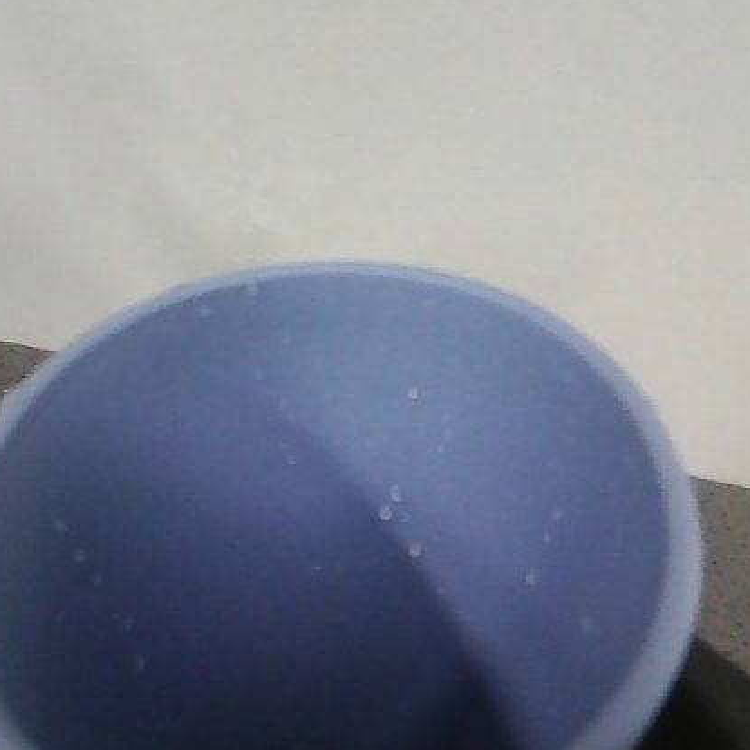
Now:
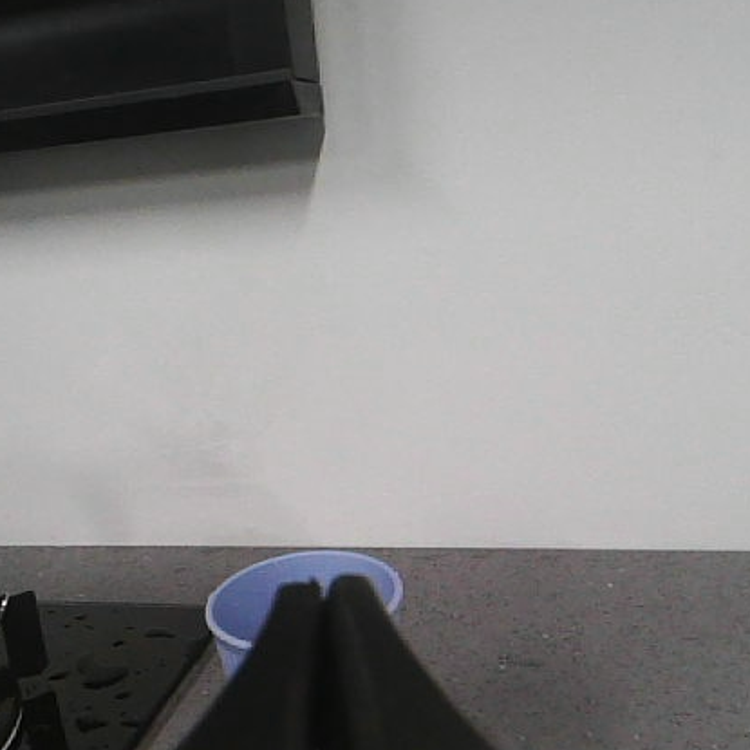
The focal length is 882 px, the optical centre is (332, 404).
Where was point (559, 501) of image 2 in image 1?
[724, 416]
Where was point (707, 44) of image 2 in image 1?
out of view
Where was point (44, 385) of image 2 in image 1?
[26, 134]
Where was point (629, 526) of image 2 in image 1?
out of view
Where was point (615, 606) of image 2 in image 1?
out of view
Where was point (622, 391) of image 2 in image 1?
out of view
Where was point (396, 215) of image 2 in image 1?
out of view
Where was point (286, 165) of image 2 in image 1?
out of view
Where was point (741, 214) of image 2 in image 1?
out of view
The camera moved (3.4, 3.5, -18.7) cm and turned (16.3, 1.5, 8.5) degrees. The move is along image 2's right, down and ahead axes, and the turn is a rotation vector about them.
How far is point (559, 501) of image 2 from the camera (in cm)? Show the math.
Match in image 1: (724, 416)
Lens distortion: small
Without the rotation = (724, 416) rotated by (-16.3, -1.5, -8.5) degrees = (726, 613)
Parallax in x = 726 - 559 = 167 px
Pixels from centre = 726 - 332 = 394 px
Depth = (focal length * move right - pixels from centre * move ahead) / parallax = (882 * 3.4 - 394 * (-18.7)) / 167 = (2998.8 - (-7367.8)) / 167 = 10366.6 / 167 = 62.1 cm
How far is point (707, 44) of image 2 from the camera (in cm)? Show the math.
Match in image 1: out of view, so can't triangulate
Depth ≈ 51.9 cm
